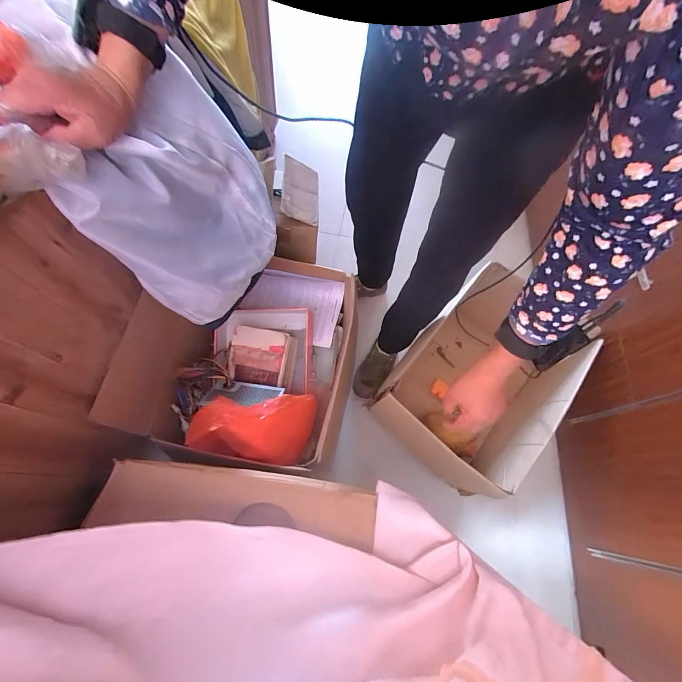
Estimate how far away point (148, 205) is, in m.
0.42
